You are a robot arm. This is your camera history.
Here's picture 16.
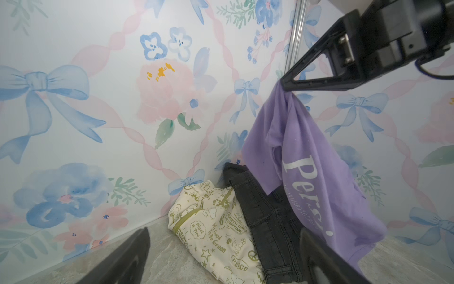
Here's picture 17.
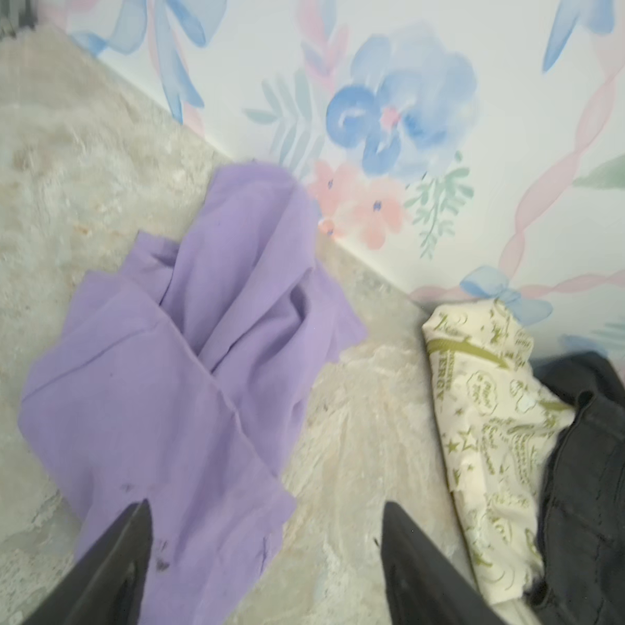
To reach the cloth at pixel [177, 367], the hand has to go left.
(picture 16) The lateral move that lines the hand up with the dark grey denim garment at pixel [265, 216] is 12.6 centimeters to the right.
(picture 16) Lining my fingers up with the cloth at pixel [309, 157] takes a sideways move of 10.5 centimeters to the right.
